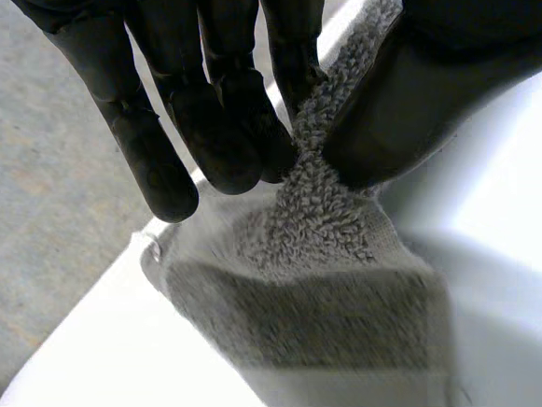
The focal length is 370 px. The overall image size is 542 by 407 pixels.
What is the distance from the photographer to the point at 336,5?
647 mm

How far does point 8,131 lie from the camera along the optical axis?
46.1 cm

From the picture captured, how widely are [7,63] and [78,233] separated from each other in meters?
0.226

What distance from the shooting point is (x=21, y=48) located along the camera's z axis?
458 mm

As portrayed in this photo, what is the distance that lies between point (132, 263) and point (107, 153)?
159 mm

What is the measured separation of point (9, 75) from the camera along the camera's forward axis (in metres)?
0.455

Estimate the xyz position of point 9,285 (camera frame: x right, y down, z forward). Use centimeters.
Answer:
(-34.3, 10.7, 48.1)

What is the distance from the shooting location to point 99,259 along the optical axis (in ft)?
1.725

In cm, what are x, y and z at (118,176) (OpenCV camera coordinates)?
(-21.6, -3.8, 52.5)

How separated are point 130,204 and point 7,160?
15.5 centimetres

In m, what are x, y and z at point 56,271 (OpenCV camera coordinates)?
(-0.295, 0.093, 0.503)

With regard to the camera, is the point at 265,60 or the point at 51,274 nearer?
the point at 51,274

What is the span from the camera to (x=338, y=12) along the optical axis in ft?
2.112

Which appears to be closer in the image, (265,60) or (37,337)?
(37,337)

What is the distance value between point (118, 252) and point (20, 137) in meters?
0.194

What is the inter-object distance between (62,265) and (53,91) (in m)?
0.231

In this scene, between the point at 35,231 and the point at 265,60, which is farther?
the point at 265,60

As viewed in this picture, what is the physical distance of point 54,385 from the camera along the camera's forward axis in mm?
382

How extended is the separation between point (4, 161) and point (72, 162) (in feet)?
0.246

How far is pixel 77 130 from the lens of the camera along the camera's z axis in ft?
1.625

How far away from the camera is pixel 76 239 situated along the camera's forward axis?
1.674 feet
